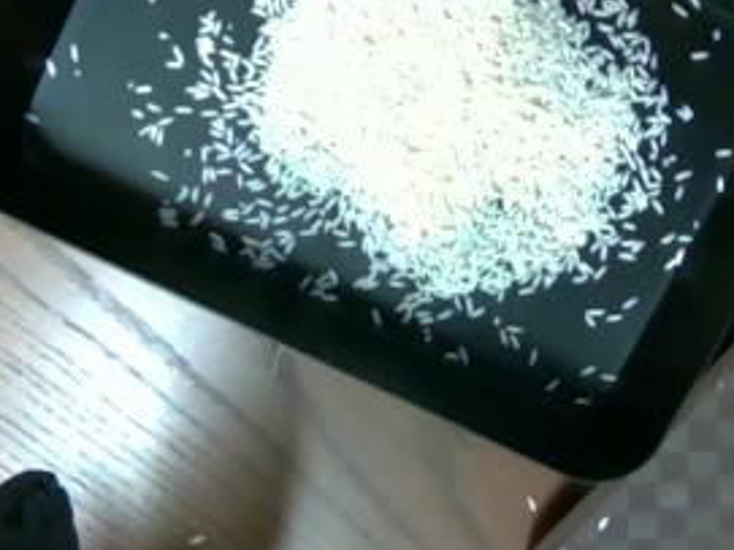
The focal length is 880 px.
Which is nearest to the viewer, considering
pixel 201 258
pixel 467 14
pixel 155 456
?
pixel 467 14

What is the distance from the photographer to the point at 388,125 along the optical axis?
0.33 metres

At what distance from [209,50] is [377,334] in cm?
12.6

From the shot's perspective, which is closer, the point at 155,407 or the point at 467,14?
the point at 467,14

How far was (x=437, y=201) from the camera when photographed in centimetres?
33.4

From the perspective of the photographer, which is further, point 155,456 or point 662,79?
point 155,456

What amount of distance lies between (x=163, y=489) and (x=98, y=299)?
82mm

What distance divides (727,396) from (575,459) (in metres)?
0.07

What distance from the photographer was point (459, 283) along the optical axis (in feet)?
1.12

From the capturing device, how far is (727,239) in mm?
327

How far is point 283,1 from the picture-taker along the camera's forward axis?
31.9 centimetres

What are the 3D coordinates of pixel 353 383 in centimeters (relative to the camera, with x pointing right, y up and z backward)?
(-0.5, -4.3, -35.7)

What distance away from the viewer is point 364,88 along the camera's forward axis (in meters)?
0.33

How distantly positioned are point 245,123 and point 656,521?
232 millimetres

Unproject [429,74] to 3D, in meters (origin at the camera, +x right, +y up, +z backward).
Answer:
(0.023, 0.075, -0.323)

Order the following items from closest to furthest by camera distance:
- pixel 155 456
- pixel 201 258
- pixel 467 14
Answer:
pixel 467 14 → pixel 201 258 → pixel 155 456

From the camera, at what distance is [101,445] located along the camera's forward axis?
36.5 cm

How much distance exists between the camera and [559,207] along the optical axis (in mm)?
335

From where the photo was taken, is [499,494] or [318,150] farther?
[499,494]

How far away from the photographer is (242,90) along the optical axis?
1.073ft

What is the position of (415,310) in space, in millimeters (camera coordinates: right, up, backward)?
(19, -13, -346)

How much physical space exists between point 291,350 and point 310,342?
0.02 m

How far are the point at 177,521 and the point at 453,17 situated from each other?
230mm
